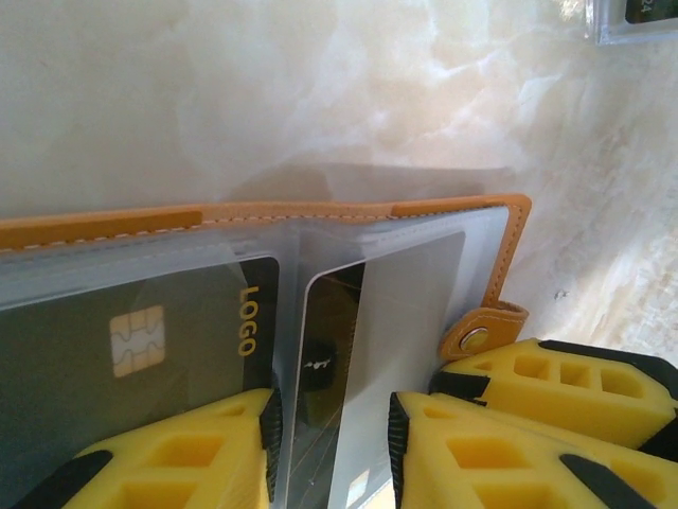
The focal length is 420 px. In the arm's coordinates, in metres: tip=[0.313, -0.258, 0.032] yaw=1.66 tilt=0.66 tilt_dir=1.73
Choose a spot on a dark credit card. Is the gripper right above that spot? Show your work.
Dark credit card: pixel (104, 363)
Where the gripper would land: (332, 407)
Gap right in the picture ≈ -0.042 m
Gap up in the picture ≈ 0.030 m
Picture right, in the arm's axes = (cos(yaw), sin(yaw)) = (cos(1.66), sin(1.66)) = (-0.089, 0.996)
Picture up, in the arm's axes = (-sin(yaw), cos(yaw)) = (-0.996, -0.089)
Move = gap right × picture right + gap up × picture up = -0.042 × (-0.089, 0.996) + 0.030 × (-0.996, -0.089) = (-0.026, -0.045) m
Goal = tip + move = (0.313, -0.258) + (-0.026, -0.045) = (0.287, -0.303) m
Length of the move = √((-0.026)² + (-0.045)²) = 0.052 m
Lined up (within 0.02 m)? 0.052 ≥ 0.02, so no
